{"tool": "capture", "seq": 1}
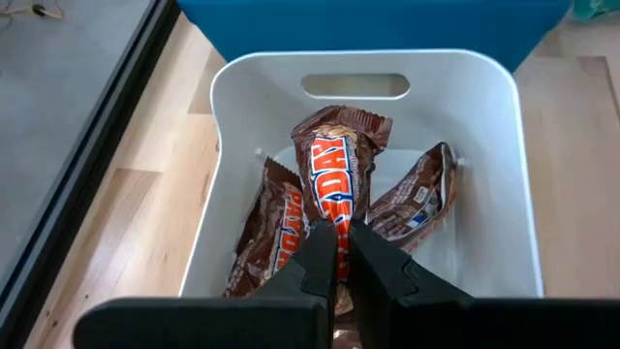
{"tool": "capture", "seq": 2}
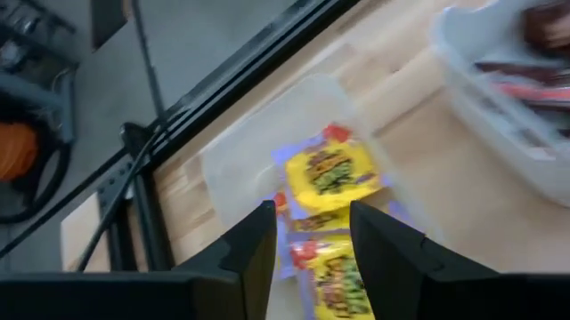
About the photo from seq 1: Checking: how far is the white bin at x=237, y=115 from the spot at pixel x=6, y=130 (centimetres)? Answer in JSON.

{"value_cm": 208.7}

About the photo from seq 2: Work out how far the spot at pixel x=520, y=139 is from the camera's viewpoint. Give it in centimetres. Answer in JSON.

{"value_cm": 15.6}

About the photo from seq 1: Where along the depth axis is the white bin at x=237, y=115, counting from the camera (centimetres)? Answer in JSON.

{"value_cm": 17.3}

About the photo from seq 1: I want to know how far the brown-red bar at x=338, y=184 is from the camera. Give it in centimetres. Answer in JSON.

{"value_cm": 10.8}

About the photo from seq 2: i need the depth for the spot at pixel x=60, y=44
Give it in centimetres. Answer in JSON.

{"value_cm": 290.1}

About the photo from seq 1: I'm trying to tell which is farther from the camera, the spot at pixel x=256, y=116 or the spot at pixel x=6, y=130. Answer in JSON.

{"value": "spot at pixel x=6, y=130"}

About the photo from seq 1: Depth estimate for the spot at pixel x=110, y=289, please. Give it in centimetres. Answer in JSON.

{"value_cm": 20.7}

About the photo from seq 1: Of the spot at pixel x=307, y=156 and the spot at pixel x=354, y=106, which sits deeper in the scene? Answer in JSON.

{"value": "spot at pixel x=354, y=106"}

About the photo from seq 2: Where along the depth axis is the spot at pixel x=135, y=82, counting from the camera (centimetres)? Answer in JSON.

{"value_cm": 208.3}

